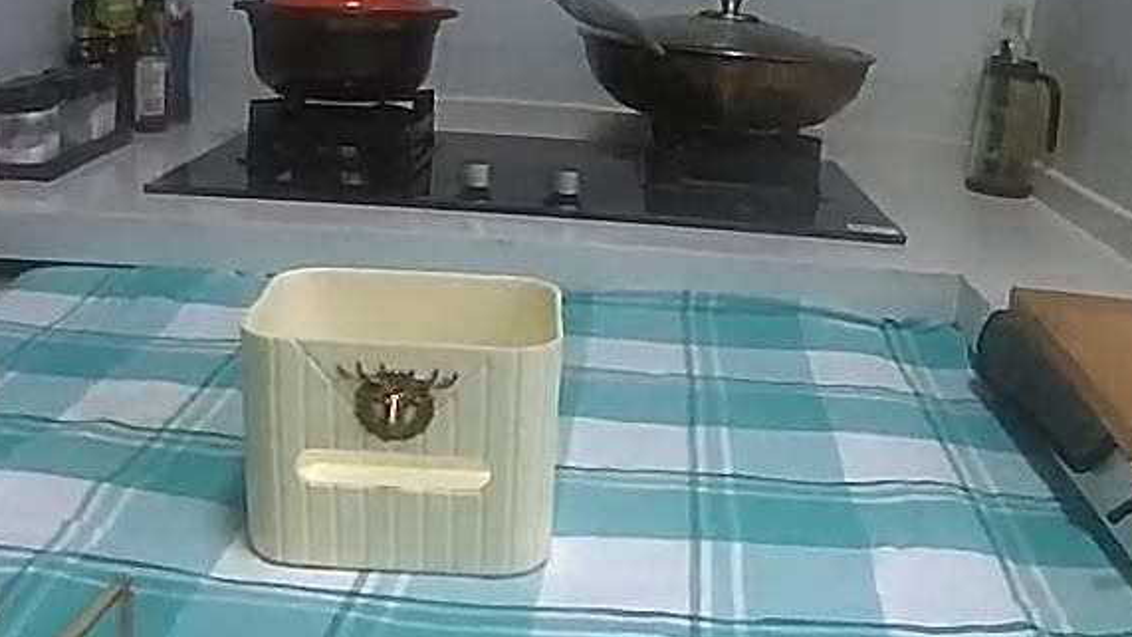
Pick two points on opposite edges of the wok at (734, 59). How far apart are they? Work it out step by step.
Actual span ≈ 29.3 cm
Edge pixels: (587, 63), (869, 56)
Apparent span = √((869 − 587)² + (63 − 56)²) = 282 px
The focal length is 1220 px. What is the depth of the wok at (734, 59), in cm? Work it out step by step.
Distance = focal length × actual span / apparent span = 1220 × 29.3 / 282 = 126.8 cm
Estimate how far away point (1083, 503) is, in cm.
75.7
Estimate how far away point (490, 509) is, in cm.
60.0
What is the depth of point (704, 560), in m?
0.648
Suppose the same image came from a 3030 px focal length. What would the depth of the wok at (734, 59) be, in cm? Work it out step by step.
Distance = focal length × actual span / apparent span = 3030 × 29.3 / 282 = 314.8 cm
